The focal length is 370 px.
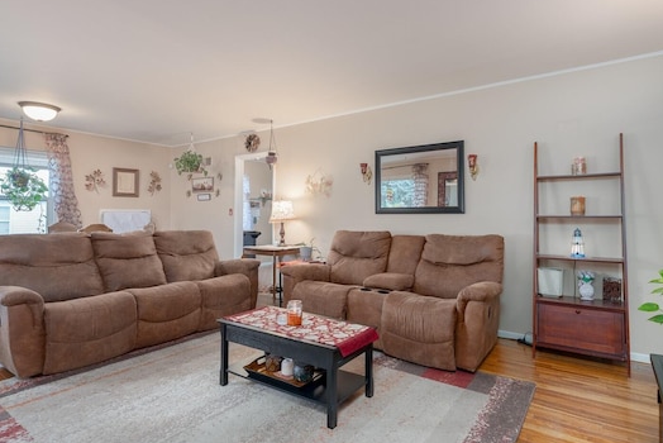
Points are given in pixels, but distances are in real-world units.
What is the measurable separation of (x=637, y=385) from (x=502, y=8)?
103 inches

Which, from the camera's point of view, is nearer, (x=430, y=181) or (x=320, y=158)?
(x=430, y=181)

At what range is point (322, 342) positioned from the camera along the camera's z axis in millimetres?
1998

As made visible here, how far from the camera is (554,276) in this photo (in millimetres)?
2952

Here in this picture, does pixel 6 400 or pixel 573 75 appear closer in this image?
pixel 6 400

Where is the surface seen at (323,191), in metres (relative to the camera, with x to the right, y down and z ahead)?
(-0.09, -0.38, 4.80)

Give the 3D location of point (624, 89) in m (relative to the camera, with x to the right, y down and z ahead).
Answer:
(2.38, -1.07, 2.88)

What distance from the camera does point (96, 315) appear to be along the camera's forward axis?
2801 millimetres

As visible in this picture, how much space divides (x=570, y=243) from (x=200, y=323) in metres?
3.40

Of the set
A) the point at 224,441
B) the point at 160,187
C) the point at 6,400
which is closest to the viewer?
the point at 224,441

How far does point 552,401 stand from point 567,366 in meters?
0.69

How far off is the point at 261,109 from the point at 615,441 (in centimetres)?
432

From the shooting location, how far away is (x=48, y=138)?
5422mm

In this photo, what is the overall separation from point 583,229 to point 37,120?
20.5ft

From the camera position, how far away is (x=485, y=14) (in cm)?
232

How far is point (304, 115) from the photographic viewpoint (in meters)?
4.74

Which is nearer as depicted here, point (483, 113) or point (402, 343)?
point (402, 343)

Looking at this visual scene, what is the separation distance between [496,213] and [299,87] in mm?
2296

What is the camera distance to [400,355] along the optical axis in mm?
2806

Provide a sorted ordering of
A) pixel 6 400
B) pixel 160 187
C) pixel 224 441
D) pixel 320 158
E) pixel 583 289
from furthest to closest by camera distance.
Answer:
pixel 160 187 → pixel 320 158 → pixel 583 289 → pixel 6 400 → pixel 224 441

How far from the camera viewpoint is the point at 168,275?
3793 millimetres

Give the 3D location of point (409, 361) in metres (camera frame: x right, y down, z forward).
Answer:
(0.60, 1.08, 2.78)

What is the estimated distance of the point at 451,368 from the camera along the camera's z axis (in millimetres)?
2581
